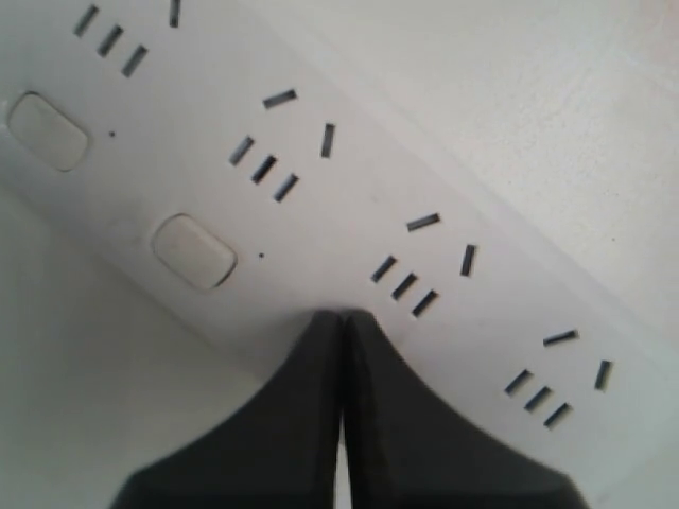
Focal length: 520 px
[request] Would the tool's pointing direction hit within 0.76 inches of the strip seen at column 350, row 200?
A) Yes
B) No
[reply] B
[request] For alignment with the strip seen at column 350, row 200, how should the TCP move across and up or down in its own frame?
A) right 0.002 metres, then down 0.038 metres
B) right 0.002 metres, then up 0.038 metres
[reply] B
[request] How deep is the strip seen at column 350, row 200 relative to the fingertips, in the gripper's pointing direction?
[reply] 0.014 metres
